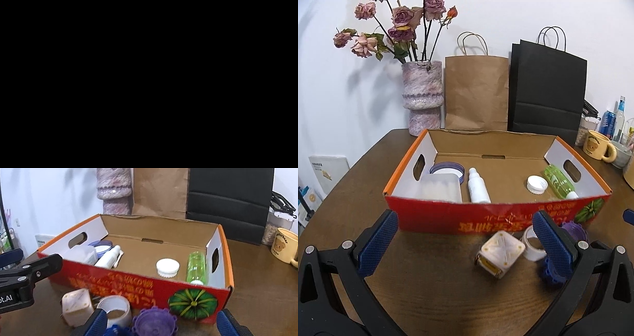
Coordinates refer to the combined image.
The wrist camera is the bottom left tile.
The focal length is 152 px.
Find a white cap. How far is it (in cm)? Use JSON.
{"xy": [167, 267], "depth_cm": 27.1}
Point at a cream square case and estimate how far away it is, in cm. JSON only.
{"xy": [77, 306], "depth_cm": 16.9}
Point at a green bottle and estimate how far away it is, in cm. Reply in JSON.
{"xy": [196, 266], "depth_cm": 24.8}
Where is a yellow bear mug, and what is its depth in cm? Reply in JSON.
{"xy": [287, 245], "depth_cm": 31.1}
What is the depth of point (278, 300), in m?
0.220
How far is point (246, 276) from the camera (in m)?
0.281
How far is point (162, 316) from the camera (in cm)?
18.1
